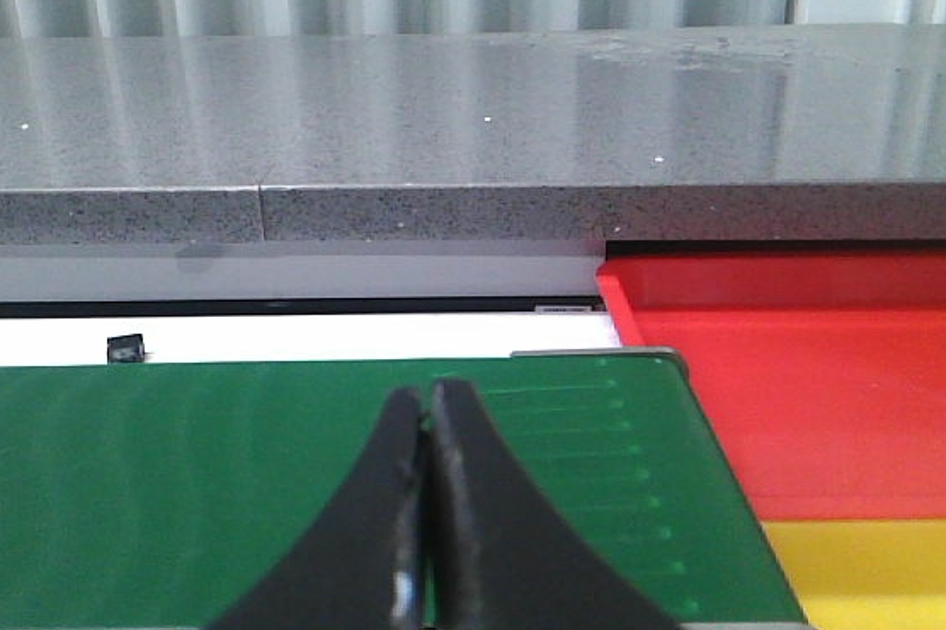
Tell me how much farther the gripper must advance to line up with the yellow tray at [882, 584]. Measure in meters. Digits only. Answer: 0.161
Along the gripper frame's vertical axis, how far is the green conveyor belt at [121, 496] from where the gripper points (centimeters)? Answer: 12.7 down
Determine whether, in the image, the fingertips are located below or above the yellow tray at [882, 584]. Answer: above
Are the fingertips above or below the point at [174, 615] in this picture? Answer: above
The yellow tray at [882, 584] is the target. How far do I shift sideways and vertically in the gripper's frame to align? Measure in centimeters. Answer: 17.3 right, 17.6 down
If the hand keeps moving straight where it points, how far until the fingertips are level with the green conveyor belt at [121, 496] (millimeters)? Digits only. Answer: 149
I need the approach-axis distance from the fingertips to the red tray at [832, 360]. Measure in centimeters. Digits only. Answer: 33.4
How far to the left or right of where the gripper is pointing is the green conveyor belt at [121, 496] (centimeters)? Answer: 11.3 left
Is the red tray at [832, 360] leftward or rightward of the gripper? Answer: right
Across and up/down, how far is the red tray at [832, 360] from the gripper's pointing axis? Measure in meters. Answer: 0.231 right, 0.177 down
